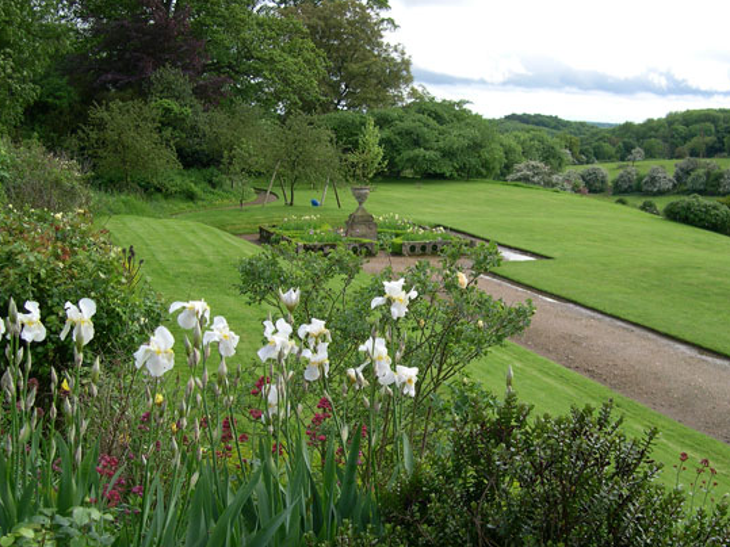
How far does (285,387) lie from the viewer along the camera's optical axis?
2.67 m

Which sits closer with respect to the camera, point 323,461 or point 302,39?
point 323,461

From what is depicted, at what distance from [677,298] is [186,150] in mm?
22237

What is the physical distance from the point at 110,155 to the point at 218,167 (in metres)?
7.20

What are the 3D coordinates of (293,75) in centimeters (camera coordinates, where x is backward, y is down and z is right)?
(-3578, -1043, -379)

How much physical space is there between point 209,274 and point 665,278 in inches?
466

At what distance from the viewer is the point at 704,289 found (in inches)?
655

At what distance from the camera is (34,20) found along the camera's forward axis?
87.1 feet

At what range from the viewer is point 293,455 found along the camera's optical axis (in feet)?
10.1

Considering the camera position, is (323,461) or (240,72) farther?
(240,72)

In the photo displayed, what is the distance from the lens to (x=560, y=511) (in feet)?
7.61

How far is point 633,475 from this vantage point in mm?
2498

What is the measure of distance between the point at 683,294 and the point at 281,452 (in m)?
14.7

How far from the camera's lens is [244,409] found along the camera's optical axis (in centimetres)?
488

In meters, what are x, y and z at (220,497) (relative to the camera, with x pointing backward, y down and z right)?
(-2.61, 0.88, -0.57)

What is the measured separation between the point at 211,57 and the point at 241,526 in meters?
35.1

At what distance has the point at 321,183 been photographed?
30.4 meters

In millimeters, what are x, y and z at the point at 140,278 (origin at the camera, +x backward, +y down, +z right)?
(-8580, 61, -2872)

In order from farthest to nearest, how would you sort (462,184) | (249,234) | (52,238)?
(462,184), (249,234), (52,238)

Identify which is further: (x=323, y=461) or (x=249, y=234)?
(x=249, y=234)

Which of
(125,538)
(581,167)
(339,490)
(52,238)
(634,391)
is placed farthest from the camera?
(581,167)

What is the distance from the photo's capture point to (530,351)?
35.8ft

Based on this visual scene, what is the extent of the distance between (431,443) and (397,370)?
76.4 inches
